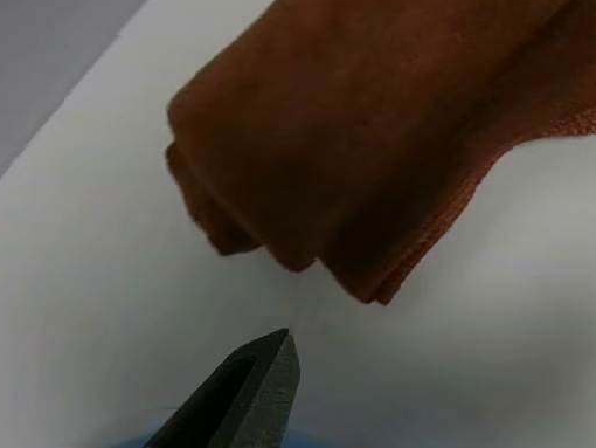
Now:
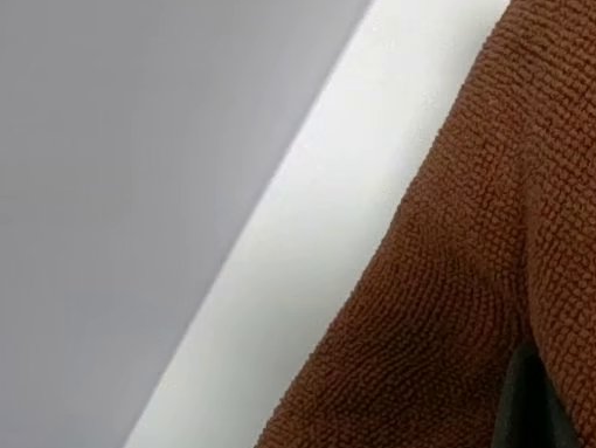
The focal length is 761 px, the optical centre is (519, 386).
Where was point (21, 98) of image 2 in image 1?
out of view
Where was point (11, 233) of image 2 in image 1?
out of view
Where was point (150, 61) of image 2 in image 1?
out of view
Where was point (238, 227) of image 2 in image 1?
out of view
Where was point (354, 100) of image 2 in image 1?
out of view
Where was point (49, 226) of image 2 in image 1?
out of view
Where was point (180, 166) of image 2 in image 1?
out of view
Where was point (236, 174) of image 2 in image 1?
out of view
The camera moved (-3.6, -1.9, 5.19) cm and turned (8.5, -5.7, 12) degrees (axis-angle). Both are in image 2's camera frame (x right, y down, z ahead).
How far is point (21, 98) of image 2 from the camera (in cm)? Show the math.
Same point in image 1: out of view, so can't triangulate
Depth by eye ≈ 16.8 cm
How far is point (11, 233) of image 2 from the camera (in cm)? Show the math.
Same point in image 1: out of view, so can't triangulate
Depth by eye ≈ 18.6 cm
